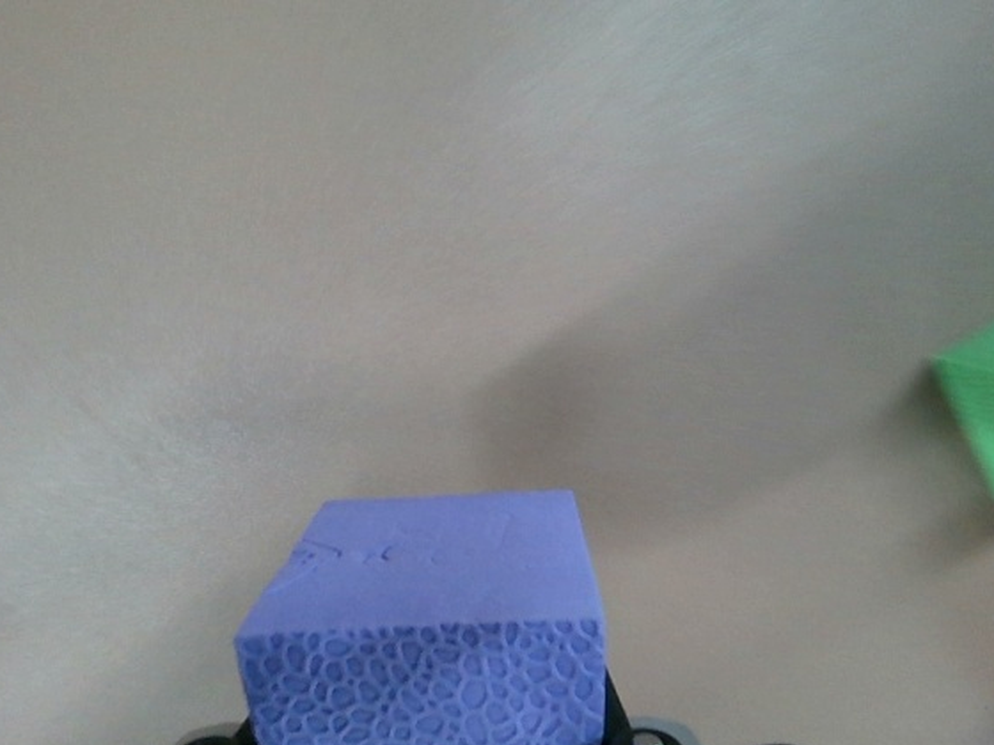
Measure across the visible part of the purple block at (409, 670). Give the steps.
Actual size: about 5.8 cm
Edge pixels: (242, 670), (604, 670)
Apparent size = 604 - 242 = 362 px
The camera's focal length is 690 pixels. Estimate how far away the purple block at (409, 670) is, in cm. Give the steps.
Depth = focal length * actual size / apparent size = 690 * 5.8 / 362 = 11.1 cm
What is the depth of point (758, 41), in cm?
19.5
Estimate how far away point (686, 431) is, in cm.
22.4
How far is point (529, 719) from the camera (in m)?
0.11
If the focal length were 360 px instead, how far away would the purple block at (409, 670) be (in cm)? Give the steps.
Depth = focal length * actual size / apparent size = 360 * 5.8 / 362 = 5.8 cm
